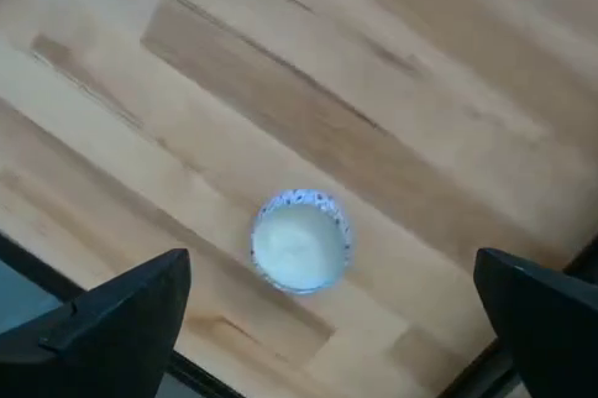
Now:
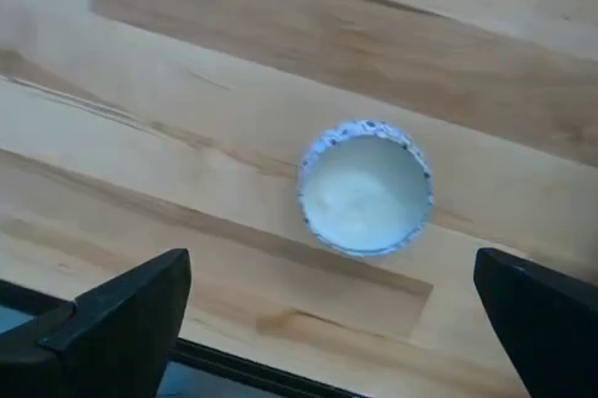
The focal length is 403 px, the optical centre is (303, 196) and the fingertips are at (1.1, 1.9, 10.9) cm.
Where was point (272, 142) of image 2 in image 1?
[246, 184]
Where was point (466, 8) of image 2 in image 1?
[412, 137]
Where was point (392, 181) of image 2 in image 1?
[321, 243]
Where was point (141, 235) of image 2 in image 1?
[115, 220]
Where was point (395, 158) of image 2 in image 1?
[327, 228]
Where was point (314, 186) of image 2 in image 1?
[265, 228]
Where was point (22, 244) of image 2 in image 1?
[13, 196]
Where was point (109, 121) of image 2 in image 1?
[123, 126]
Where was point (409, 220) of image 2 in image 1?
[327, 274]
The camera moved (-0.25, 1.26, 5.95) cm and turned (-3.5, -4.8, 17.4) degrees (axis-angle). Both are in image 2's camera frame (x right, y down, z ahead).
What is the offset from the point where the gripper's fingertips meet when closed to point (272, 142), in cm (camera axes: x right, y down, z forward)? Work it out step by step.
Same point in image 1: (246, 184)
Lens distortion: small
Corrected for the turn = (246, 184) rotated by (3.5, 4.8, -17.4) degrees = (275, 172)
Disparity in y = 172 - 142 = 30 px
Pixels from centre = 172 - 196 = -24 px
Depth = (focal length × move down - pixels from centre × move ahead) / disparity = (403 × 1.26 - (-24) × 5.95) / 30 = (507.78 - (-142.8)) / 30 = 650.58 / 30 = 21.7 cm
Right of the camera = (x - centre x) × depth / focal length = (272 - 303) × 21.7 / 403 = -1.7 cm
Down from the camera = (y - centre y) × depth / focal length = (142 - 196) × 21.7 / 403 = -2.9 cm
From the fingertips = (right, down, depth) - fingertips = (-1.7, -2.9, 21.7) - (1.1, 1.9, 10.9) = (-2.8, -4.8, 10.8) cm
Is that point where the fingertips would close? no
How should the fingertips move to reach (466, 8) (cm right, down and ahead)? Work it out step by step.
Same point in image 1: (412, 137)
Lens distortion: small
Corrected for the turn = (412, 137) rotated by (3.5, 4.8, -17.4) degrees = (423, 74)
Disparity in y = 74 - 8 = 66 px
Pixels from centre = 74 - 196 = -122 px
Depth = (focal length × move down - pixels from centre × move ahead) / disparity = (403 × 1.26 - (-122) × 5.95) / 66 = (507.78 - (-725.9)) / 66 = 1233.68 / 66 = 18.7 cm
Right of the camera = (x - centre x) × depth / focal length = (466 - 303) × 18.7 / 403 = 7.6 cm
Down from the camera = (y - centre y) × depth / focal length = (8 - 196) × 18.7 / 403 = -8.7 cm
From the fingertips = (right, down, depth) - fingertips = (7.6, -8.7, 18.7) - (1.1, 1.9, 10.9) = (6.5, -10.6, 7.8) cm
Is that point where the fingertips would close? no
